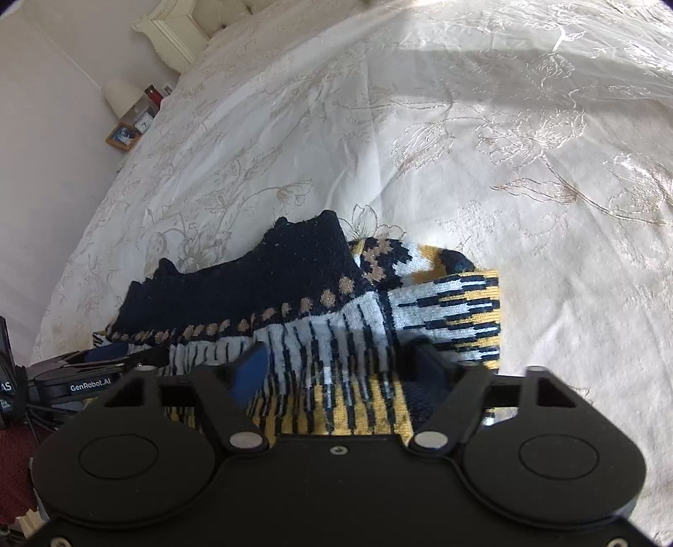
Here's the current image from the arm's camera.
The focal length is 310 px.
Prompt: I need to know which is nearer the camera, the cream tufted headboard seen at (184, 25) or the spot at (108, 223). Reply in plain English.
Response: In the comparison between the cream tufted headboard seen at (184, 25) and the spot at (108, 223), the closer to the camera is the spot at (108, 223).

Prompt: Which one is less deep in the scene, the spot at (207, 355) or the spot at (498, 478)? Reply in plain English.
Response: Out of the spot at (207, 355) and the spot at (498, 478), closest to the camera is the spot at (498, 478).

Prompt: Where along the depth axis is the spot at (201, 171), counting from the camera? No need to be exact. Reply in plain English.
Response: The spot at (201, 171) is at a depth of 403 millimetres.

Prompt: More than 2000 millimetres between the camera and the spot at (217, 82)?
Response: Nope.

Prompt: Would the spot at (486, 272) be more than 200 millimetres from the camera in this shot?
Response: Nope.

Prompt: In this image, is the spot at (396, 481) over 86 millimetres away from the camera?
Response: Nope.

